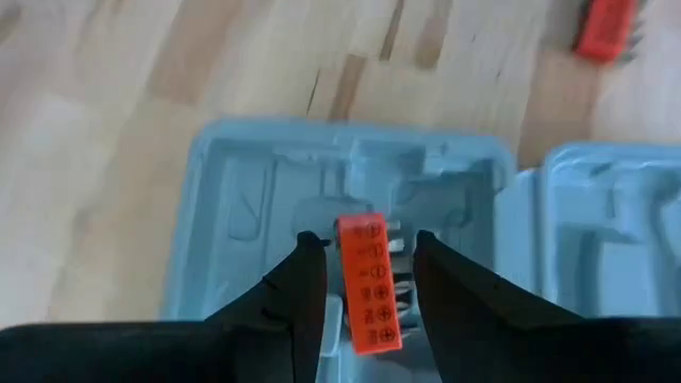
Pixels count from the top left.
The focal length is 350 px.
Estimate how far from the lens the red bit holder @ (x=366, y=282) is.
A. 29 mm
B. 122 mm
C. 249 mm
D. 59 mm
B
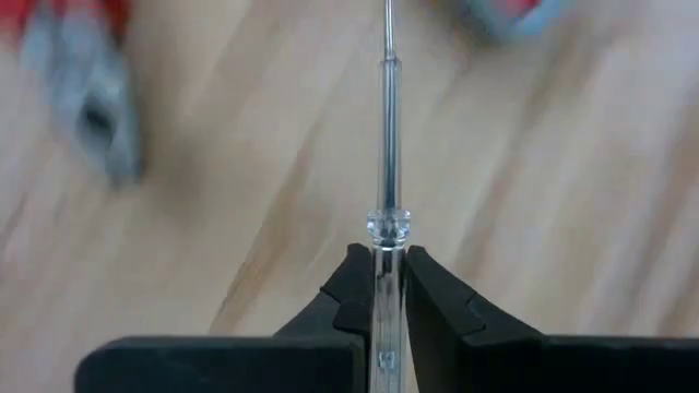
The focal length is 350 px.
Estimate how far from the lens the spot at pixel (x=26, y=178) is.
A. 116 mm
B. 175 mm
A
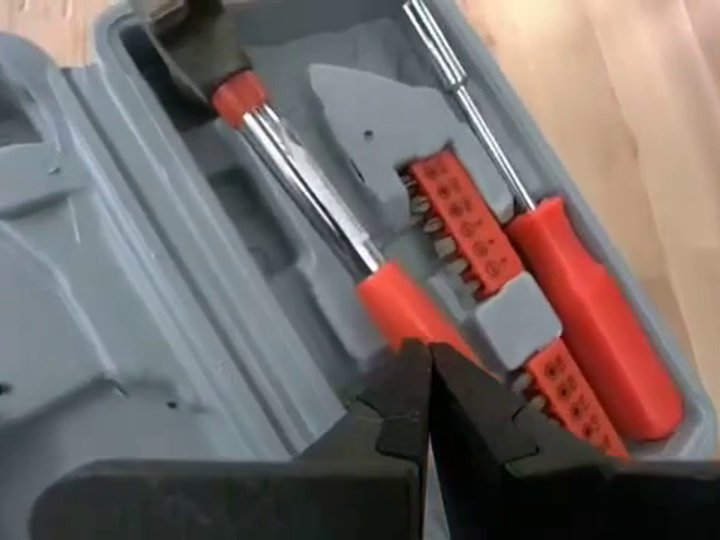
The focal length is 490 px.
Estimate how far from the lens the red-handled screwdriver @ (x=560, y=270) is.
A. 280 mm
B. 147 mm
B
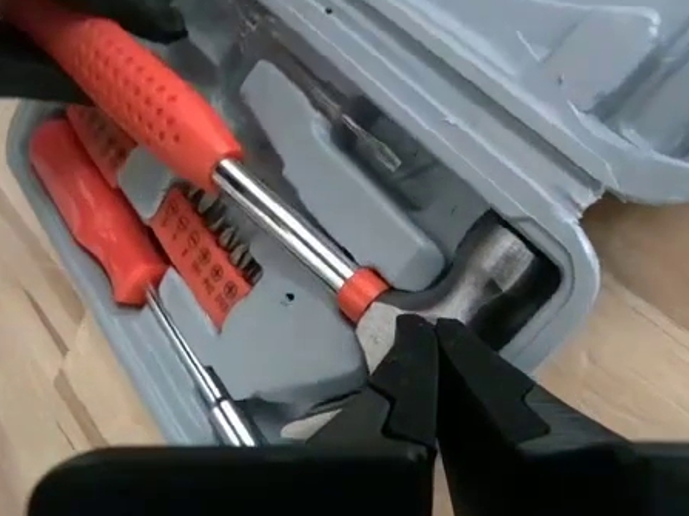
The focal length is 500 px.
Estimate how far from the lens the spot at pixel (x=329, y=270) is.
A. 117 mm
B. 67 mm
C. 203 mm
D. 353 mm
A
